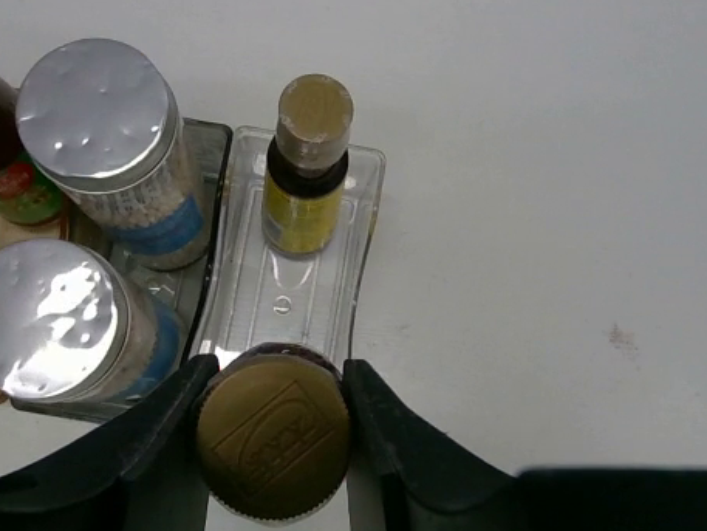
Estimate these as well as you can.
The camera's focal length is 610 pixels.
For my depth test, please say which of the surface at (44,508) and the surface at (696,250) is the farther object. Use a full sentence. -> Between the surface at (44,508) and the surface at (696,250), the object deeper in the scene is the surface at (696,250).
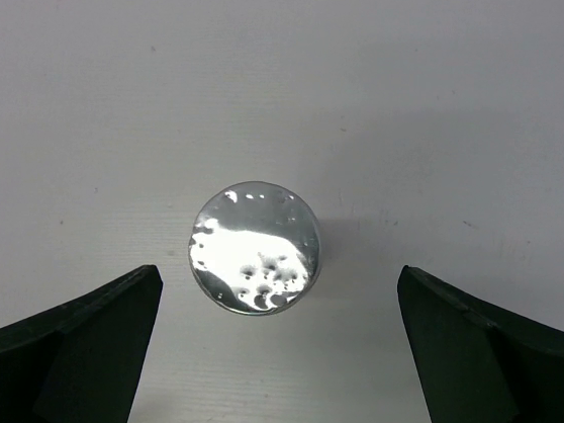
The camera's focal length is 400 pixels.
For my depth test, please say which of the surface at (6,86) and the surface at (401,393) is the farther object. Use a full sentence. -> Between the surface at (6,86) and the surface at (401,393), the object deeper in the scene is the surface at (6,86).
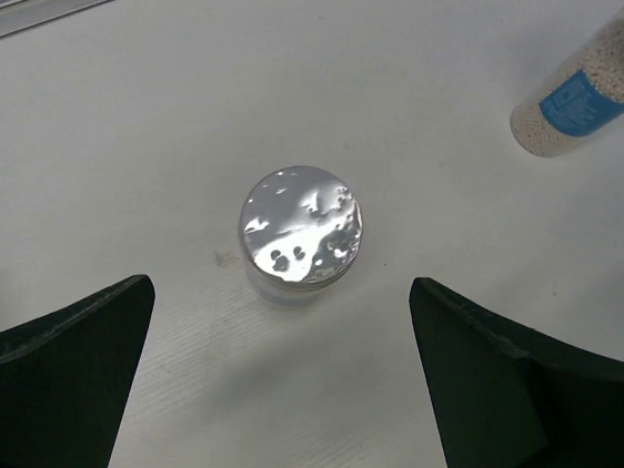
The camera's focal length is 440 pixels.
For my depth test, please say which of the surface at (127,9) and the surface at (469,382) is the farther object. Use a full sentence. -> Between the surface at (127,9) and the surface at (469,382), the object deeper in the scene is the surface at (127,9).
